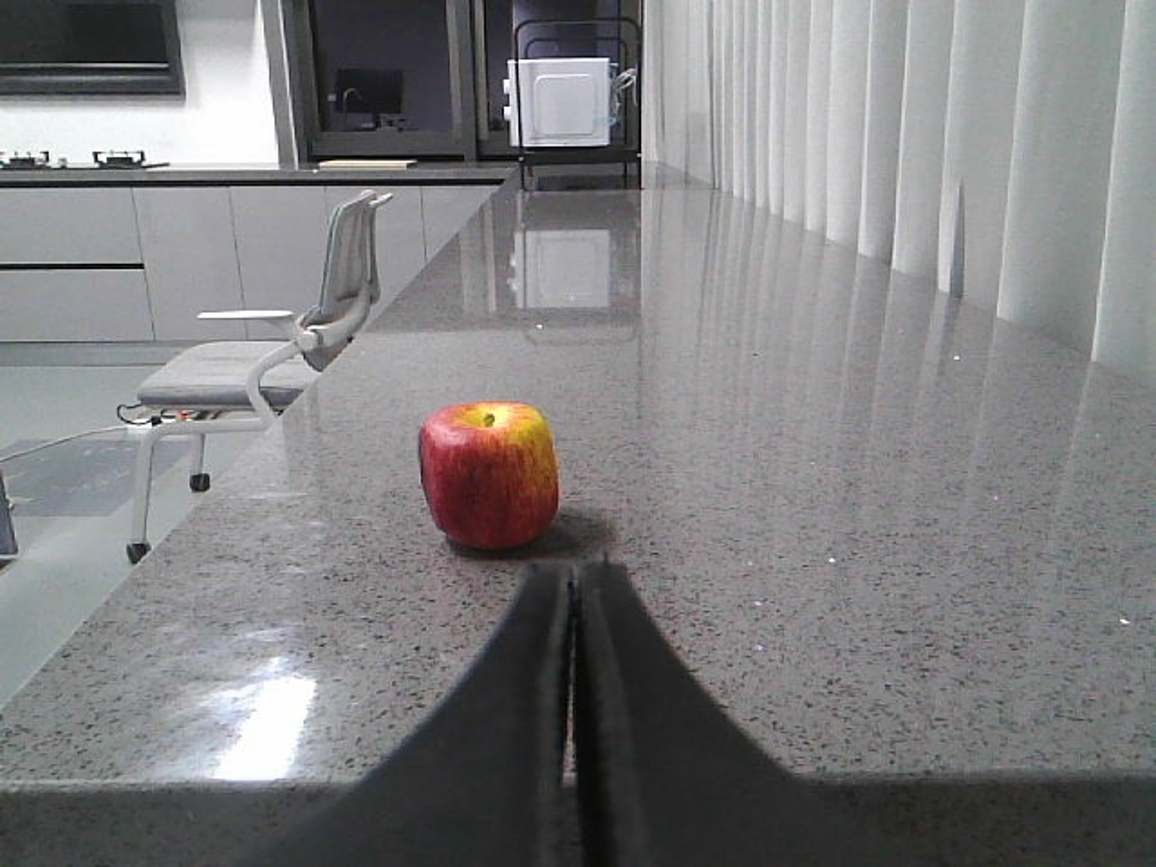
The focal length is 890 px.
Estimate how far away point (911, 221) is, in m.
1.229
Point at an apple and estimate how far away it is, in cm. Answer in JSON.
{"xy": [488, 459], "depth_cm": 41.5}
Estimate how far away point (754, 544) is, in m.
0.441
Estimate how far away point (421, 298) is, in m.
1.086
